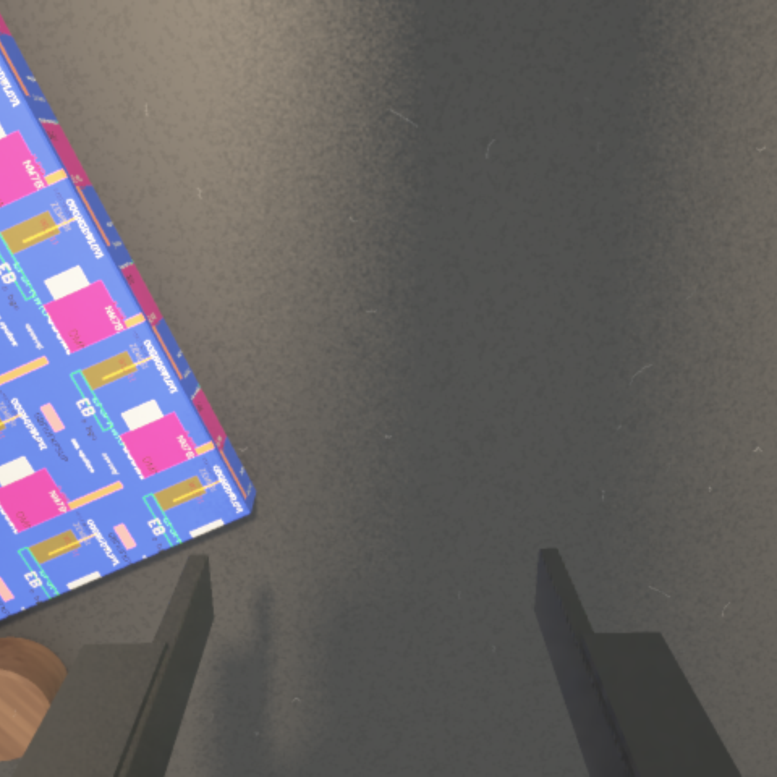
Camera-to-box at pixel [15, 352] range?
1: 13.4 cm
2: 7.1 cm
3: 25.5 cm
3
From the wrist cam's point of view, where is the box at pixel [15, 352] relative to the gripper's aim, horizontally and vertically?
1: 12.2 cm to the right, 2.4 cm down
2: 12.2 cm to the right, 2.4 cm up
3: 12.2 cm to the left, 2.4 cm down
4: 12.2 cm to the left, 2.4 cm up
4
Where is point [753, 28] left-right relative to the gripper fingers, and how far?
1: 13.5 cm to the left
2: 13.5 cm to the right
2
